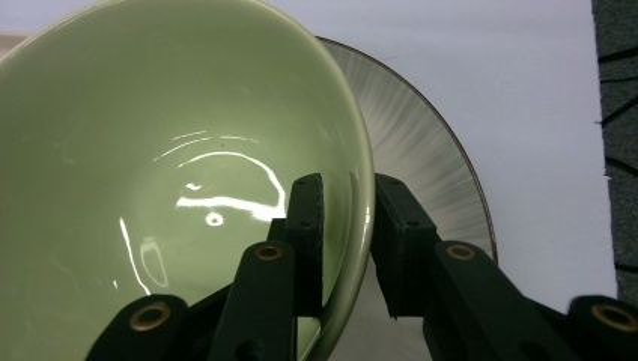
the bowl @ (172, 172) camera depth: 13 cm
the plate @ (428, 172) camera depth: 12 cm
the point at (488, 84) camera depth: 15 cm
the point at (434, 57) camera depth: 15 cm
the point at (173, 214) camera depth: 13 cm
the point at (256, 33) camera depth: 9 cm
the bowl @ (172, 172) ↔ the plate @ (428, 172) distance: 10 cm
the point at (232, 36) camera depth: 9 cm
